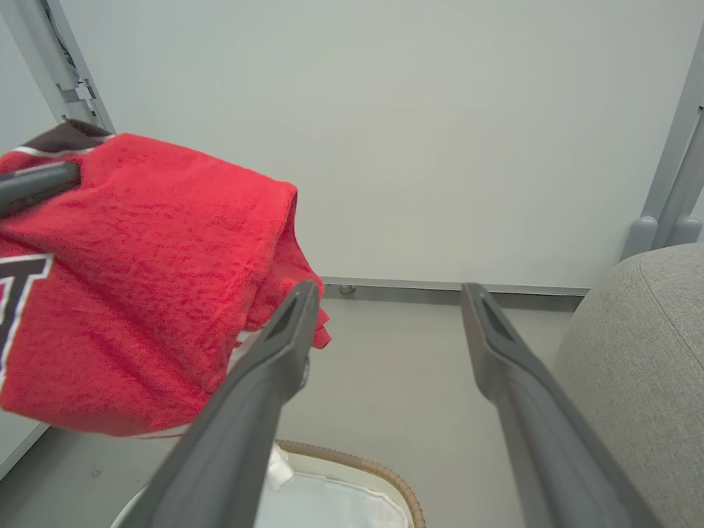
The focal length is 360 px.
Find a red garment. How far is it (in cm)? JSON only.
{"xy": [144, 268], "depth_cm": 15.4}
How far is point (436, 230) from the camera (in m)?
0.662
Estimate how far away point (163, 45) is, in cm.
55.7
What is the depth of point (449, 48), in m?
0.495
